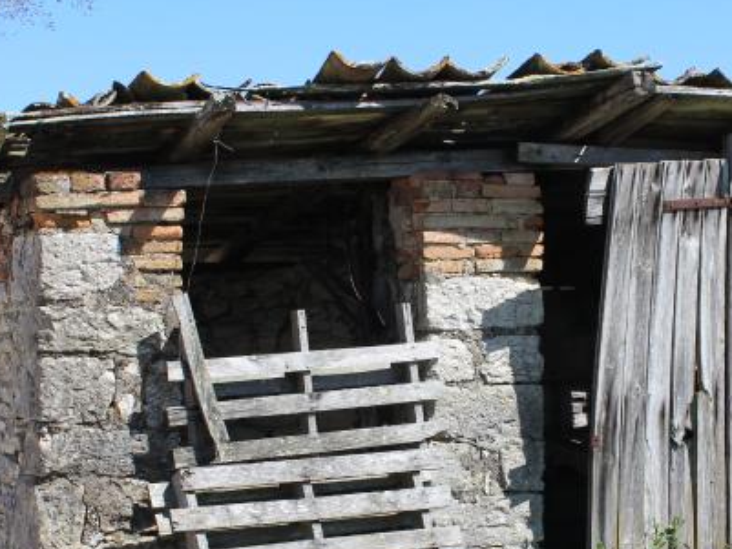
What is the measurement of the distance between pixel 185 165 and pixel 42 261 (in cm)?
82

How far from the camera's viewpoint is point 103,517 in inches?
278

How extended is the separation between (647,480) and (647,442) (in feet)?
0.61

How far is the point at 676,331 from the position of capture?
7.63m

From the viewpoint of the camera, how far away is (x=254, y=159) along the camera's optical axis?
751 cm

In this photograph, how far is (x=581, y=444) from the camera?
877 centimetres

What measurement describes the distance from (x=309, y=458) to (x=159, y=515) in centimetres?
70

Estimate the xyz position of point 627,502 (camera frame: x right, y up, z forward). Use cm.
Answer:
(126, -110, 754)

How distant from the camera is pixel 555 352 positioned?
9.89 m

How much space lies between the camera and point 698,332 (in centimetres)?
766

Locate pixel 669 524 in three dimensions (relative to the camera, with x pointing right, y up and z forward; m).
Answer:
(1.48, -1.22, 7.58)

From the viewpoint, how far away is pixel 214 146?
7.34m

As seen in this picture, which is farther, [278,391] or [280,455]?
[278,391]

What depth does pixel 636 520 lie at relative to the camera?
7543 mm

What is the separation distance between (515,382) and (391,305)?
82 cm

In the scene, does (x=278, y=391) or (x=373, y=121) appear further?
(x=278, y=391)

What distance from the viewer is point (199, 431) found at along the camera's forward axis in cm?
702

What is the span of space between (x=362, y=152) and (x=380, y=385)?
3.68 feet

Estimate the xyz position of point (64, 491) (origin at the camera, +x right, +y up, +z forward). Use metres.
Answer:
(-1.33, -0.96, 7.01)

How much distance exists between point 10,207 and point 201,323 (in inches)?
130
